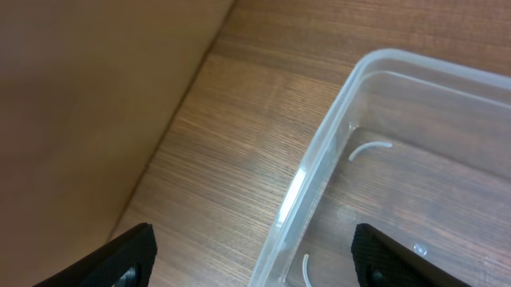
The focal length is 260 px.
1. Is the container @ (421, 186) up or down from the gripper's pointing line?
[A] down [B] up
[A] down
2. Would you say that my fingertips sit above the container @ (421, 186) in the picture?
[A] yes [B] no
[B] no
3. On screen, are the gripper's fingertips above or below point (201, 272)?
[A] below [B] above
[B] above
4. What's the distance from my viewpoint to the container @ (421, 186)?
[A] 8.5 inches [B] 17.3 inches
[A] 8.5 inches
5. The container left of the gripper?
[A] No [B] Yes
[A] No
